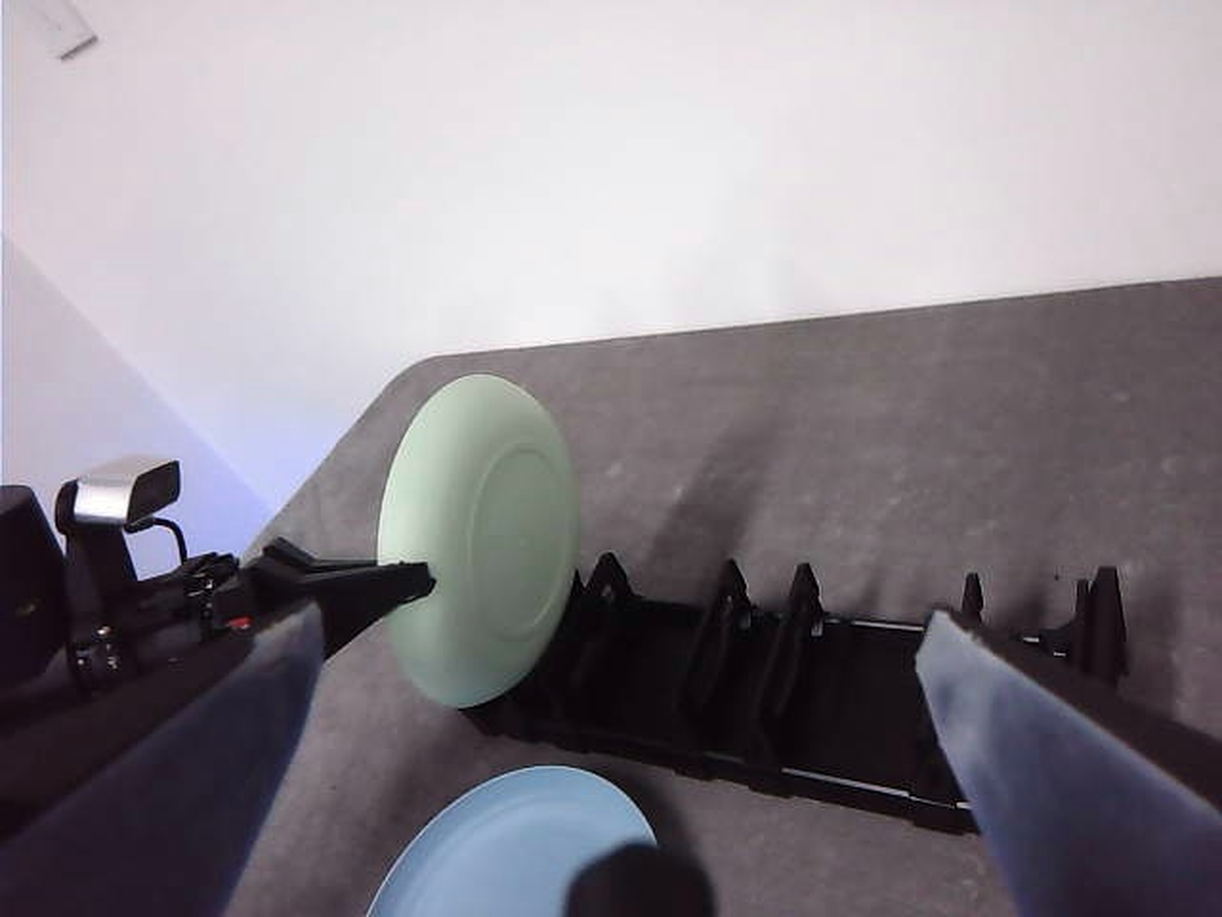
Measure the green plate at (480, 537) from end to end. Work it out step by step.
True span ≈ 19.1 cm
Edges: (478, 375), (478, 705)
Span in the image = 705 - 375 = 330 px
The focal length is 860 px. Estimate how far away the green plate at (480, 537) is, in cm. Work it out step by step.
Distance from the camera = focal length × true span / span in the image = 860 × 19.1 / 330 = 49.8 cm
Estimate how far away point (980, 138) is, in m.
0.67
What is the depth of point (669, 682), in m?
0.57
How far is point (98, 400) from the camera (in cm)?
141.5
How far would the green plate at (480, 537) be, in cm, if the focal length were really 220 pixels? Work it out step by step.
Distance from the camera = focal length × true span / span in the image = 220 × 19.1 / 330 = 12.7 cm
